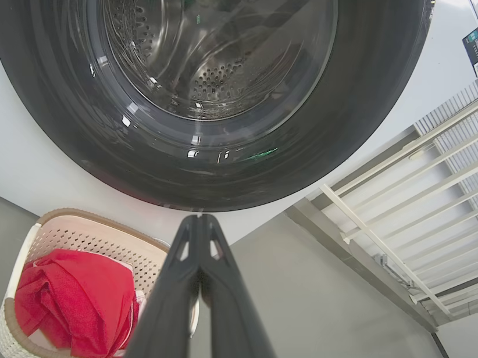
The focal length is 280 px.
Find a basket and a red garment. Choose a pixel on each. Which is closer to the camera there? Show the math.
Basket: pixel (73, 230), depth ≈ 48.2 cm
Red garment: pixel (75, 298), depth ≈ 43.7 cm
Compare the depths: 43.7 < 48.2
Closer to the camera: red garment
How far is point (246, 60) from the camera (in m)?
0.39
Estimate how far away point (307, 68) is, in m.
0.37
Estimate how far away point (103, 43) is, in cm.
35.7
